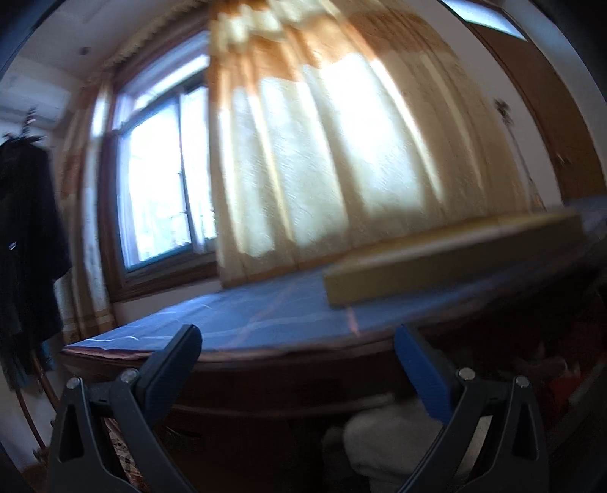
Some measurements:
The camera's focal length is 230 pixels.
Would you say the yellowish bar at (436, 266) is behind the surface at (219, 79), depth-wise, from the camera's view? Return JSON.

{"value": false}

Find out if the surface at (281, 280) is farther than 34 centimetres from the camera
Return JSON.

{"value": true}

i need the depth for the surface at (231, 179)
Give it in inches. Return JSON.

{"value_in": 28.5}

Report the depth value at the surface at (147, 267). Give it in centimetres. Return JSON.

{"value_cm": 95.8}

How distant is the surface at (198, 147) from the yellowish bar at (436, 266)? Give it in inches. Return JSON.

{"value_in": 41.0}

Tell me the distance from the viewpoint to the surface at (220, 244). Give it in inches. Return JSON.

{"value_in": 29.6}

